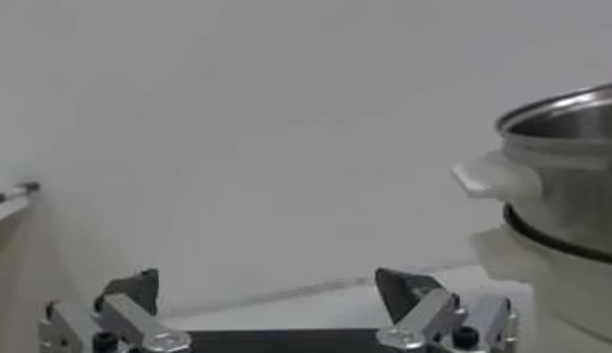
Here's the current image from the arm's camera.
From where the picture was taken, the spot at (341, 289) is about 73 cm away.
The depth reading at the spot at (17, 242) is 70 cm.
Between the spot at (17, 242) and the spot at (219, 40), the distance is 39 cm.
